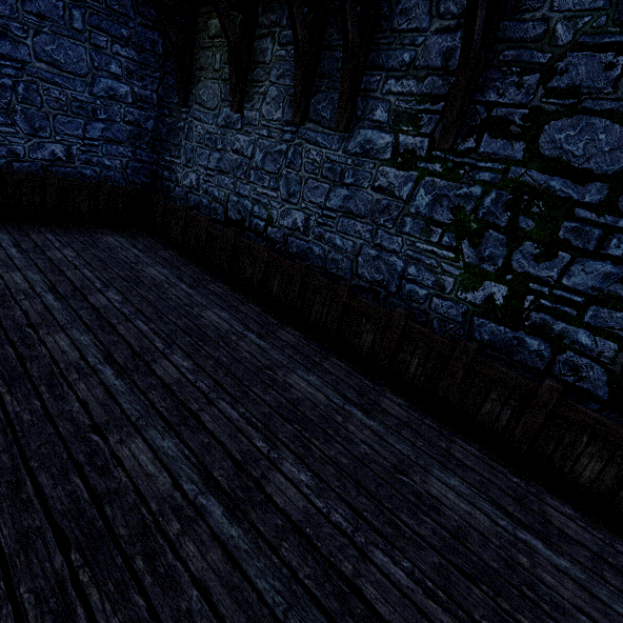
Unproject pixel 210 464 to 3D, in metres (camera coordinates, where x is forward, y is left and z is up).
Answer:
(2.94, 0.86, -1.31)

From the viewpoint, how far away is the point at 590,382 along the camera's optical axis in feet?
12.2

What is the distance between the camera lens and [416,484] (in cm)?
330

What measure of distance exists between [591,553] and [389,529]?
198 cm

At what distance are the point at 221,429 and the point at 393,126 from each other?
4.53 m

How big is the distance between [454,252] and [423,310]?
3.01 ft

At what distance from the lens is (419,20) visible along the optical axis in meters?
4.31

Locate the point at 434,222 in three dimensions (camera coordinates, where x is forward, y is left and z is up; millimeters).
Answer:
(4551, -1683, 1219)

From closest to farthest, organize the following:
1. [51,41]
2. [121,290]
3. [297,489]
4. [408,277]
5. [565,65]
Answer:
[297,489]
[565,65]
[408,277]
[121,290]
[51,41]

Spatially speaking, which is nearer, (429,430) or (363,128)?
(429,430)

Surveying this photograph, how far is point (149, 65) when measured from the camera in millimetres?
7696

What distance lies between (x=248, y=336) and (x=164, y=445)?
2.32 meters

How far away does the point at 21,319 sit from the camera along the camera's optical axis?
4.13m

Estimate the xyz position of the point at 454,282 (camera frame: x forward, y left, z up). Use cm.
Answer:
(450, -193, 39)

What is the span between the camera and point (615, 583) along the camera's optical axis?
285 centimetres

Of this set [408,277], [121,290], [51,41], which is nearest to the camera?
[408,277]

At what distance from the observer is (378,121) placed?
15.9ft

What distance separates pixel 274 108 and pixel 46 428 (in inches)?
232

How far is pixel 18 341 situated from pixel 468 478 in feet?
16.7

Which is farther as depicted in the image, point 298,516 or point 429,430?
point 429,430

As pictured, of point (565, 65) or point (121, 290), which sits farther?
point (121, 290)

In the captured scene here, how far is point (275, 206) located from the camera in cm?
641

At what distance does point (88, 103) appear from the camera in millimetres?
7261
